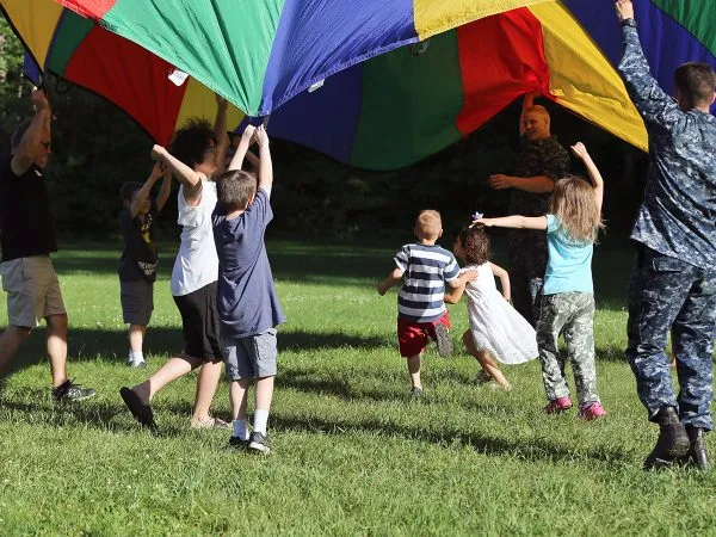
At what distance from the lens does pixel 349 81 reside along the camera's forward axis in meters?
17.8

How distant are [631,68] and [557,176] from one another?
5.09m

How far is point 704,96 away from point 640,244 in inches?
26.9

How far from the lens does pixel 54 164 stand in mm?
68972

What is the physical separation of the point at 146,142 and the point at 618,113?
187ft

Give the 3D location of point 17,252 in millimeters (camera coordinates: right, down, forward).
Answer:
(-2006, -95, 13694)

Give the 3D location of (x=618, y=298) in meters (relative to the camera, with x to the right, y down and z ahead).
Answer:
(3.23, 0.38, 28.81)

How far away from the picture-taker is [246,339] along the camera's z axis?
1070 centimetres

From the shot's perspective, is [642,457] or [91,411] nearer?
[642,457]

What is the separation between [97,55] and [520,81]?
300 centimetres

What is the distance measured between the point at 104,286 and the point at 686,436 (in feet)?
74.0

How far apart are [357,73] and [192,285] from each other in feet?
19.7

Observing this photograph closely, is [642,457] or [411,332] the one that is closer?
[642,457]

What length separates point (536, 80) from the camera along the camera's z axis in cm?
1618

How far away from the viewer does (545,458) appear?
33.9 feet

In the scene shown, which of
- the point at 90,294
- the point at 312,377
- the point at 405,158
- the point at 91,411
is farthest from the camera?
the point at 90,294

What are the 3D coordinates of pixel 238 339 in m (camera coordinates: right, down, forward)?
(-0.55, 0.33, 10.73)

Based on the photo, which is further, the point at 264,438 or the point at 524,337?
the point at 524,337

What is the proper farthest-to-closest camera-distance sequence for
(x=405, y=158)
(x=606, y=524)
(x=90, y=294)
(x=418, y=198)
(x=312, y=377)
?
(x=418, y=198) → (x=90, y=294) → (x=405, y=158) → (x=312, y=377) → (x=606, y=524)

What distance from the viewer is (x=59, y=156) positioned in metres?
70.1

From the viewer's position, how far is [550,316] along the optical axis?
12.8 metres

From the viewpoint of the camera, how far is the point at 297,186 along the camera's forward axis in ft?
232

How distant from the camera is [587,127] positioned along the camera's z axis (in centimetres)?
5870
